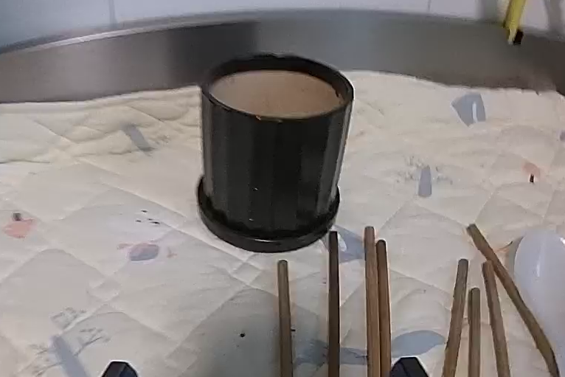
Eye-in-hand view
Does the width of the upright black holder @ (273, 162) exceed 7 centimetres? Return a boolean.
true
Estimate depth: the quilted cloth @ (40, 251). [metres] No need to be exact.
roughly 0.32 metres
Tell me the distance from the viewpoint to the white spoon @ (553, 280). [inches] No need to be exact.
roughly 13 inches
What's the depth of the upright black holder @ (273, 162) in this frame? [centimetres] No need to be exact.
roughly 28 centimetres
